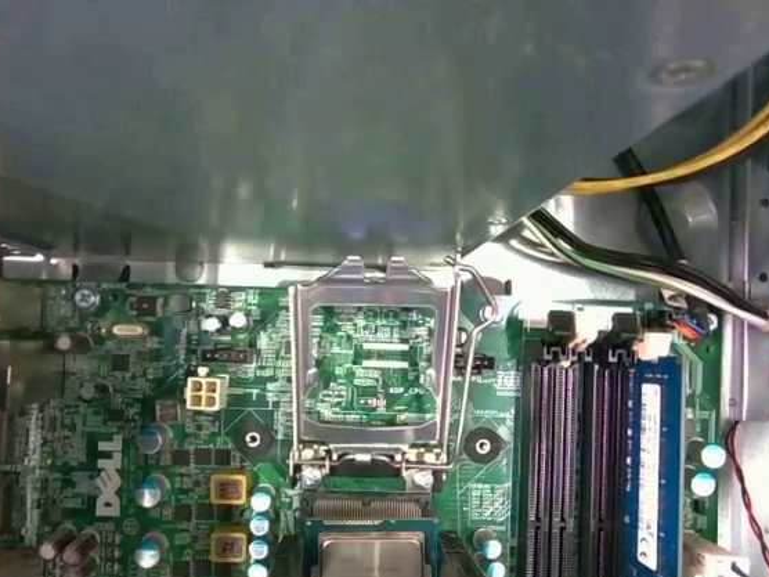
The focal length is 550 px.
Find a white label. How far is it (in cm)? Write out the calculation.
Location: (650, 393)
Edges: (647, 567), (650, 383)
Apparent span = √((650 − 647)² + (567 − 383)²) = 184 px
Actual span ≈ 5.4 cm
Distance from the camera = focal length × actual span ÷ apparent span = 550 × 5.4 ÷ 184 = 16.1 cm
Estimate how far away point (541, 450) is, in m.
0.18
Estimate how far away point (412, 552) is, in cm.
15.1
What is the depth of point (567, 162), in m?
0.08
